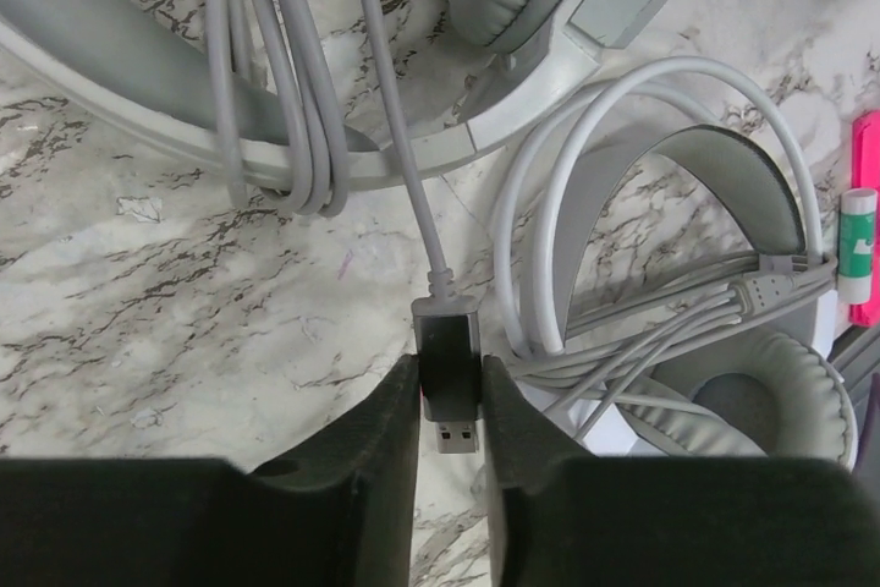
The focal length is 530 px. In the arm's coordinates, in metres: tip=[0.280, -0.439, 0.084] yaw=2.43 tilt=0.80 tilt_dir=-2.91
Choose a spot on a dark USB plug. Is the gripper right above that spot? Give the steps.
Dark USB plug: at (445, 314)
Spot straight below the gripper: (367, 310)
Error right in the picture ≈ -0.006 m (measured parallel to the ground, though from here the point appears right of the landing spot)
Error up in the picture ≈ 0.017 m
Picture right, in the arm's axes = (cos(yaw), sin(yaw)) = (cos(2.43), sin(2.43)) = (-0.757, 0.653)
Picture up, in the arm's axes = (-sin(yaw), cos(yaw)) = (-0.653, -0.757)
Move = error right × picture right + error up × picture up = -0.006 × (-0.757, 0.653) + 0.017 × (-0.653, -0.757) = (-0.007, -0.017) m
Target = tip + move = (0.280, -0.439) + (-0.007, -0.017) = (0.273, -0.456) m
Distance to move = √((-0.007)² + (-0.017)²) = 0.018 m
Lined up (within 0.02 m)? 0.018 < 0.02, so yes
